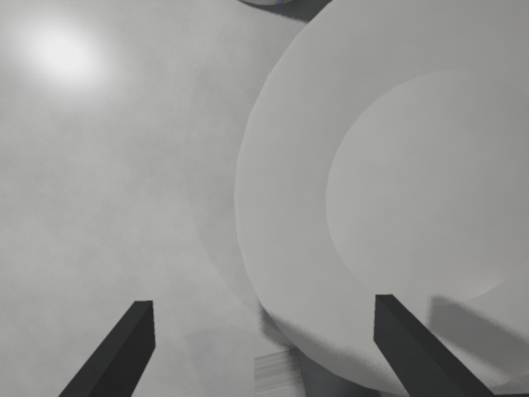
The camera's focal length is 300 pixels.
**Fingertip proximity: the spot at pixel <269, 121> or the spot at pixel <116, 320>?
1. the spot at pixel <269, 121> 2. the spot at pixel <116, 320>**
1

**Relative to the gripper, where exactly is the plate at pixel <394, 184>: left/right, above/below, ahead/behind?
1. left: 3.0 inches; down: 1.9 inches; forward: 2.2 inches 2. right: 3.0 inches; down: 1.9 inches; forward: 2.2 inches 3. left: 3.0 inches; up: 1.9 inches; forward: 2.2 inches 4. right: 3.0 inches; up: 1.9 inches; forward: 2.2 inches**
4

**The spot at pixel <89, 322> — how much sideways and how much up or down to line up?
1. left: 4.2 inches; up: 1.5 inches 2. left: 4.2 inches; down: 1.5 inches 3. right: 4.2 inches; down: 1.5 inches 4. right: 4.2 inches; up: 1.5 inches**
2

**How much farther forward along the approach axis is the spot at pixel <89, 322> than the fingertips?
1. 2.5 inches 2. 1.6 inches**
1

